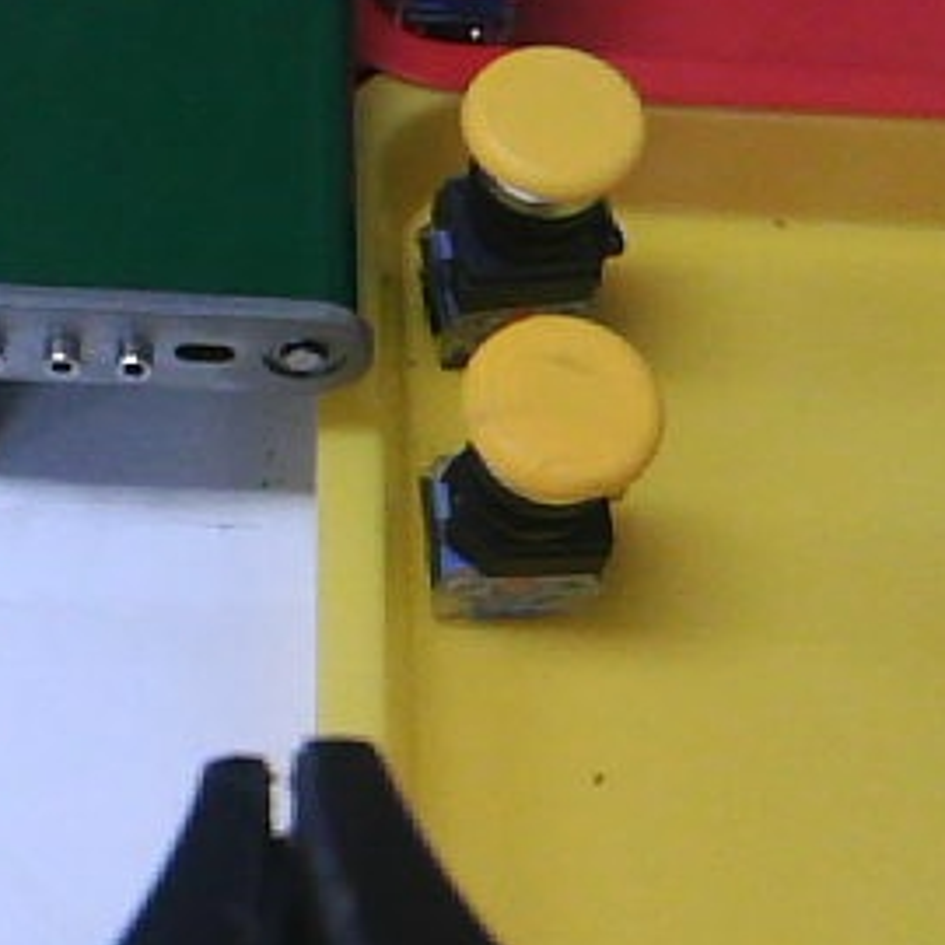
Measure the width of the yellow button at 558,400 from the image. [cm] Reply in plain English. My estimate is 3.6 cm.
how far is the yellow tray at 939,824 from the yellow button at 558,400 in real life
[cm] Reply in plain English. Approximately 12.9 cm.
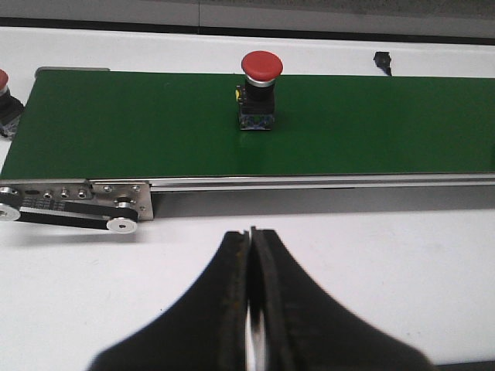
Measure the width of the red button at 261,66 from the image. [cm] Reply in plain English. My estimate is 3.7 cm.
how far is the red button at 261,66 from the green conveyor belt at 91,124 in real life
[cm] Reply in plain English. Approximately 17.8 cm.
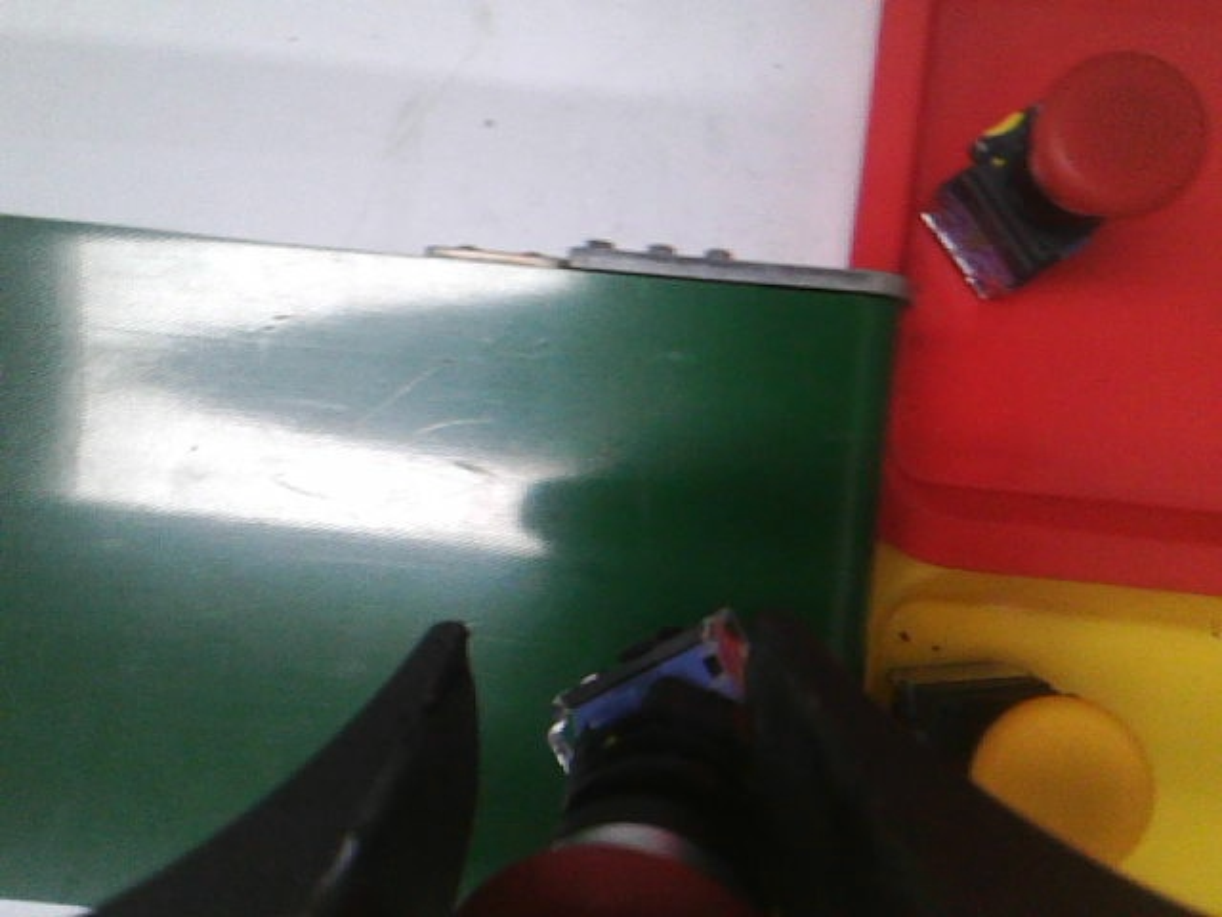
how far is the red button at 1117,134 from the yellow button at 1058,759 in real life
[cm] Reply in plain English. Approximately 13.4 cm.
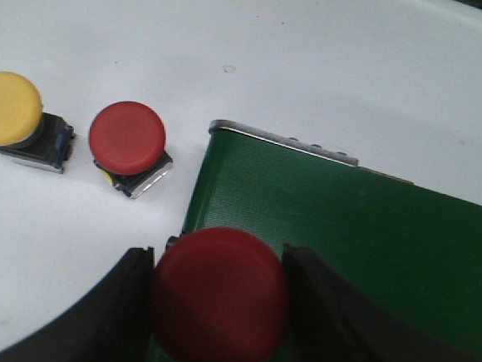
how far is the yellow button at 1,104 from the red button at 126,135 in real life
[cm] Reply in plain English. Approximately 6.2 cm.
